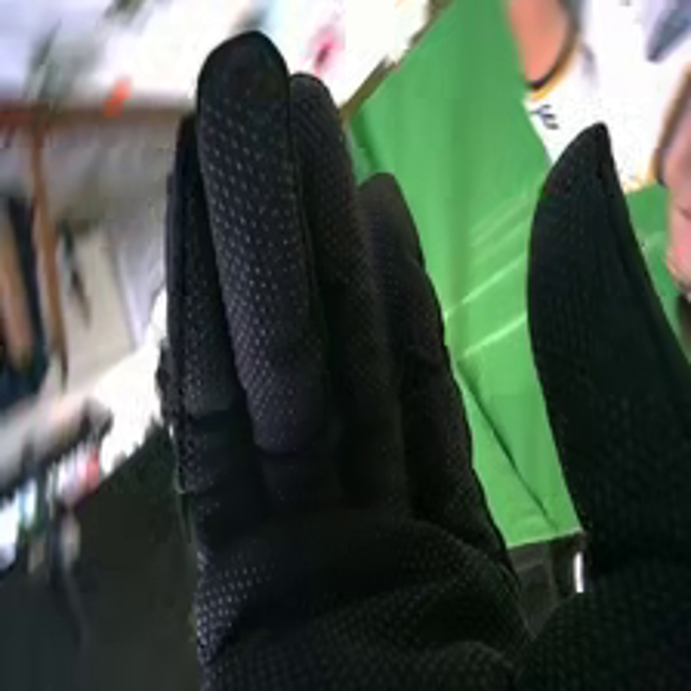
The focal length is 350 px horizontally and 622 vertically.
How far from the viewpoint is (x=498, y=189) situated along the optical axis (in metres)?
1.193

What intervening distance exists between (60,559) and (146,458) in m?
0.210

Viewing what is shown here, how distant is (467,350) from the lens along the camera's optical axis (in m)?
1.314

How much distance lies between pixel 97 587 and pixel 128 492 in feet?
0.422

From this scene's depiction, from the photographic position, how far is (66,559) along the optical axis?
0.669 m

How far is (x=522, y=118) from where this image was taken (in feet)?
3.714

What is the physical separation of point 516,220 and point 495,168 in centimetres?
12.5

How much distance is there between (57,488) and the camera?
2.267 feet

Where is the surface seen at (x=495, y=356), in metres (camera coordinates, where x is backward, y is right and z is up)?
(-1.276, 0.536, -0.028)

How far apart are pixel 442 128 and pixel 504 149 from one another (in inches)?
8.30

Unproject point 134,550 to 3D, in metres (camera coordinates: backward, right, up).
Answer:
(-0.770, -0.478, -0.260)

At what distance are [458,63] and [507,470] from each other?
84.6 centimetres

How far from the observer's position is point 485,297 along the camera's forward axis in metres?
1.262

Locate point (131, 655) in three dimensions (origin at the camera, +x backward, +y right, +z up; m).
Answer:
(-0.713, -0.450, -0.364)

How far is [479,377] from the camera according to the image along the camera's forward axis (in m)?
1.308

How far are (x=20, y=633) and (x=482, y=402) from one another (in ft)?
4.265

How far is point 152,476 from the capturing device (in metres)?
0.848

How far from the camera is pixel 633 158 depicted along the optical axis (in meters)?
0.739
